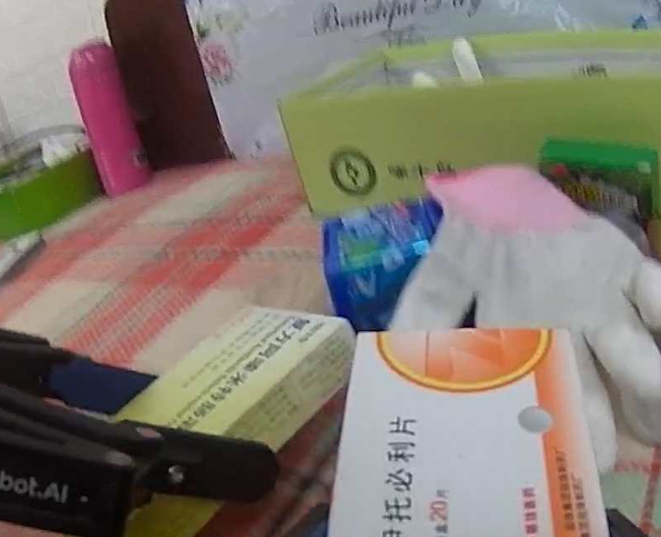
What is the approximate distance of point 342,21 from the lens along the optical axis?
561 mm

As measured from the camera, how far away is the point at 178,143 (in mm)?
757

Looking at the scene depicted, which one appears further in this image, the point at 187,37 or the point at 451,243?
the point at 187,37

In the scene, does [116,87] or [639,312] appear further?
[116,87]

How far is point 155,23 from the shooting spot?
2.253 ft

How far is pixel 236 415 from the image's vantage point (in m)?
0.19

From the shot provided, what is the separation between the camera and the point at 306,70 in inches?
24.00

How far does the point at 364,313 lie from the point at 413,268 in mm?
29

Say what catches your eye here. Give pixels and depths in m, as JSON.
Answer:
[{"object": "white-and-orange medicine box", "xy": [464, 503], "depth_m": 0.118}]

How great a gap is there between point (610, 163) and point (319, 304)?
16.9cm

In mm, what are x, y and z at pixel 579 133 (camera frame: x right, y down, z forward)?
(134, -78, 320)

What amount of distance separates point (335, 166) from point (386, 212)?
14.3 cm

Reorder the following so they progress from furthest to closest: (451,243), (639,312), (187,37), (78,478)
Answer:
(187,37)
(451,243)
(639,312)
(78,478)

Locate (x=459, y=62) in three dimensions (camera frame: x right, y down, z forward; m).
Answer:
(0.098, -0.170, 0.482)

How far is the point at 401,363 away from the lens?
153 mm

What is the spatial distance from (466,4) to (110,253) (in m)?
0.37

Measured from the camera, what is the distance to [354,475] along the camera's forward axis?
130 mm

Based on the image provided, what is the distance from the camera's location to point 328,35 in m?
0.58
